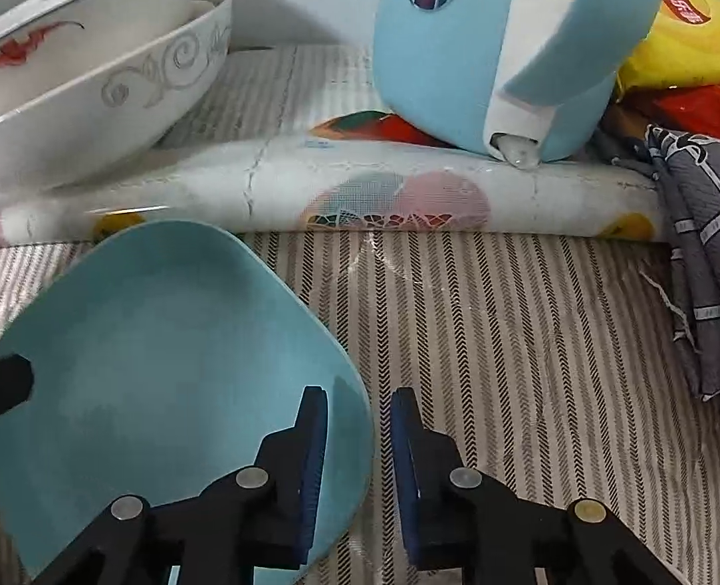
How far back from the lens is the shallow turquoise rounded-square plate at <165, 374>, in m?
0.142
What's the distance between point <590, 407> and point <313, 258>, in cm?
13.7
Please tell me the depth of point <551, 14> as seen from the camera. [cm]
12.1
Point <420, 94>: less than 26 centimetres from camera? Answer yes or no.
Yes.
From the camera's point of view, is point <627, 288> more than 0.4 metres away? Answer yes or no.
No.
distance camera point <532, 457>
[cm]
14.0
